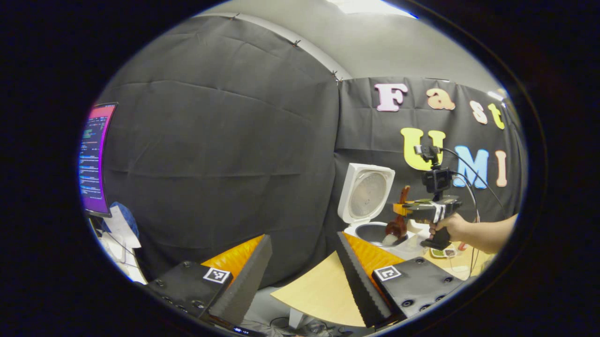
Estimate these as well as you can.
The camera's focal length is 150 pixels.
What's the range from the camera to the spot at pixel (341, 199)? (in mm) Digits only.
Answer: 501
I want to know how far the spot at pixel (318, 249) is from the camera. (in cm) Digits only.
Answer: 109.2
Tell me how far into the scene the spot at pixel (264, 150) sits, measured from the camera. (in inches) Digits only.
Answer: 28.7
